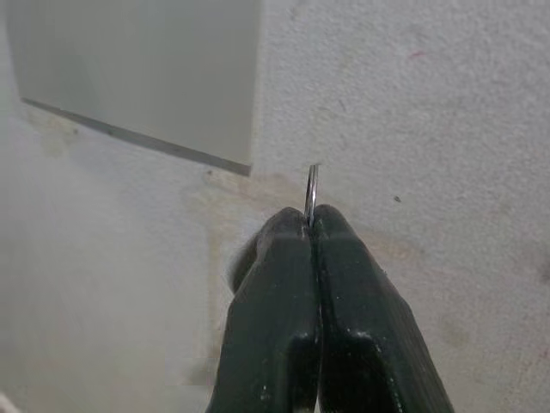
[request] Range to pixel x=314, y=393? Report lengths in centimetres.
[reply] 6.1
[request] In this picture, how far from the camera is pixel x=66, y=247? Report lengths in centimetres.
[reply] 39.8
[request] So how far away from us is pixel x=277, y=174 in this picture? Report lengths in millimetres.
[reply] 224
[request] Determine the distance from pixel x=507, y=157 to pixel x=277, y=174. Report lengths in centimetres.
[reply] 12.4
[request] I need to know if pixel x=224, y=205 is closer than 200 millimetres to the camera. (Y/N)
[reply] N
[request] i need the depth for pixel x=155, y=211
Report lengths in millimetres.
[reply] 298
